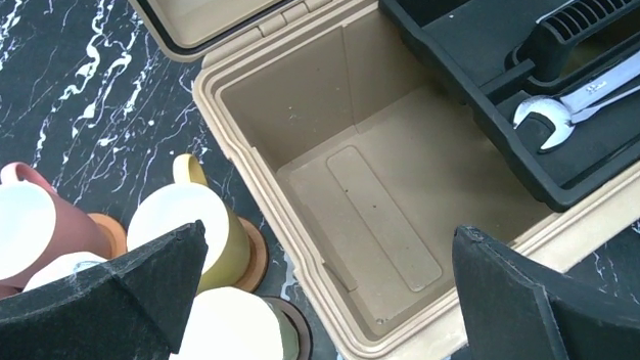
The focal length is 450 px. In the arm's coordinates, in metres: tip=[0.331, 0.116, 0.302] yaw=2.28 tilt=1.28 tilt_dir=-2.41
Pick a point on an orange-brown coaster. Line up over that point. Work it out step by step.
Orange-brown coaster: pixel (110, 227)
Spot straight below the gripper: (360, 310)
Error right in the picture ≈ -0.258 m
Error up in the picture ≈ 0.097 m
Picture right, in the arm's axes = (cos(yaw), sin(yaw)) = (cos(2.28), sin(2.28)) = (-0.651, 0.759)
Picture up, in the arm's axes = (-sin(yaw), cos(yaw)) = (-0.759, -0.651)
Move = error right · picture right + error up · picture up = -0.258 · (-0.651, 0.759) + 0.097 · (-0.759, -0.651) = (0.094, -0.259) m
Goal = tip + move = (0.331, 0.116) + (0.094, -0.259) = (0.425, -0.143) m
Length of the move = √(0.094² + (-0.259)²) = 0.276 m
Already lined up (within 0.02 m)? 0.276 ≥ 0.02, so no
